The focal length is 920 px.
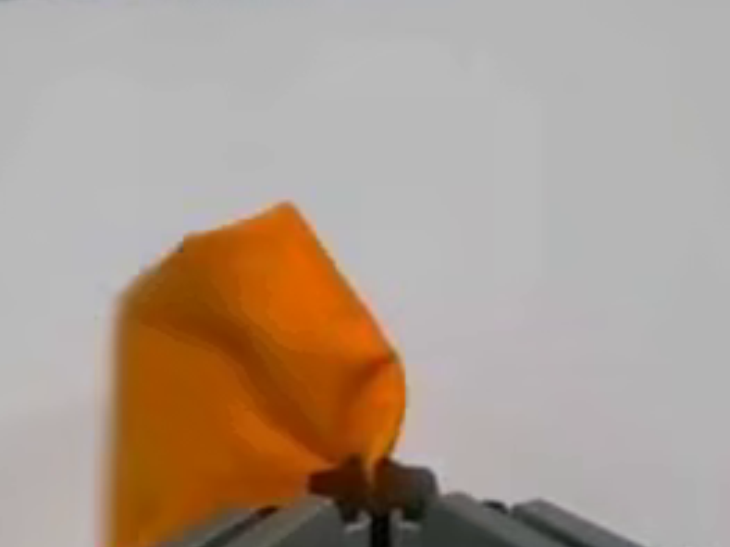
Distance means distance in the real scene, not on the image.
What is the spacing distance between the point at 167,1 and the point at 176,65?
0.068 meters

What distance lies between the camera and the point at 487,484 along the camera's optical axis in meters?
0.399

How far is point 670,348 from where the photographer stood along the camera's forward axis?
448 millimetres

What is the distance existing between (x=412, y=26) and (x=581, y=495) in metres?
0.332

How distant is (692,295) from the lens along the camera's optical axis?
469mm

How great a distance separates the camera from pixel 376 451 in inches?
9.91

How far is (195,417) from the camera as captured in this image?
26.0 cm

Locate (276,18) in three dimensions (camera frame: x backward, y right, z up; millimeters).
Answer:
(-599, -59, 168)

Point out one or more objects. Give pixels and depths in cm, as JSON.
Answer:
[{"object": "orange fabric", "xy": [240, 395], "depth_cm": 25.7}]

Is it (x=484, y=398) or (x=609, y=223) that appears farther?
(x=609, y=223)

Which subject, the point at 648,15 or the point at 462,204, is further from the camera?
the point at 648,15

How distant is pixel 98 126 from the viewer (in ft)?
1.737

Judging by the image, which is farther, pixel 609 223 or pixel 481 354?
pixel 609 223

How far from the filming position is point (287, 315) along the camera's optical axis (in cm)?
25.3

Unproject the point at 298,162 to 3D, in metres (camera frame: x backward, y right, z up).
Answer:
(-0.517, -0.038, 0.063)

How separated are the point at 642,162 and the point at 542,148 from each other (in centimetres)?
5.6

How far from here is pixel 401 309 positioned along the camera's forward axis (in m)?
0.455

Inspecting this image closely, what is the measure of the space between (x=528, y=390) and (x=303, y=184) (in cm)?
16.9
